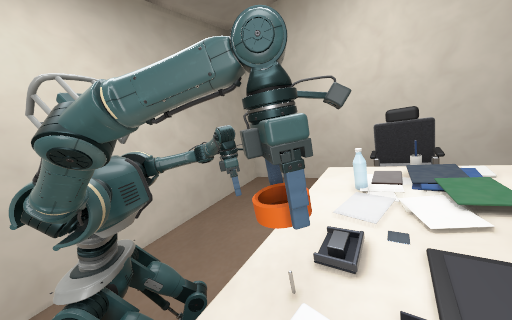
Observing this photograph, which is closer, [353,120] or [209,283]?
[209,283]

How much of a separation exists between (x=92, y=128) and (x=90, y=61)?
2.534m

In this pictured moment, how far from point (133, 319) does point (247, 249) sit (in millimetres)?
1396

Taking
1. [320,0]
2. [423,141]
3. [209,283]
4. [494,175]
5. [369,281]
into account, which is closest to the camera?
[369,281]

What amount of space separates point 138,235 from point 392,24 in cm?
405.7

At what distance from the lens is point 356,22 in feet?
8.478

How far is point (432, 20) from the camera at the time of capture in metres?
2.195

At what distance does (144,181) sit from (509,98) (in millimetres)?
3450

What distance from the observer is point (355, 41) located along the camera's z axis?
8.686 feet

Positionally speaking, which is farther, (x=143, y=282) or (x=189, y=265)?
(x=189, y=265)

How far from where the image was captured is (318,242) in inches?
29.67

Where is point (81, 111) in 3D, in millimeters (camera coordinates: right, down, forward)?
(-217, -60, 239)

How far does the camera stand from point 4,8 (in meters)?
1.584

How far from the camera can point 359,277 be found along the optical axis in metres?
0.572

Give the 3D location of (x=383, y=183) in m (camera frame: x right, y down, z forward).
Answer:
(0.726, 0.134, 1.097)

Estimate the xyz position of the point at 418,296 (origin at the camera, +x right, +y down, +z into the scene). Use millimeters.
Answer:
(412, 346, 488)

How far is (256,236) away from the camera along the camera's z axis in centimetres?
214.3

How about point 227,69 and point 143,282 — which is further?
point 143,282

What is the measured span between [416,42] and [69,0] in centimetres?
380.2

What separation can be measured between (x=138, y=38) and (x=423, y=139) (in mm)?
3373

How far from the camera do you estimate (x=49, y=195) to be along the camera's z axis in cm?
35.4

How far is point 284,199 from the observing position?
1.005ft

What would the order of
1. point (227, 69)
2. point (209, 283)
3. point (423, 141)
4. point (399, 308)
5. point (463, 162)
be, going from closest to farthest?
point (227, 69), point (399, 308), point (209, 283), point (423, 141), point (463, 162)
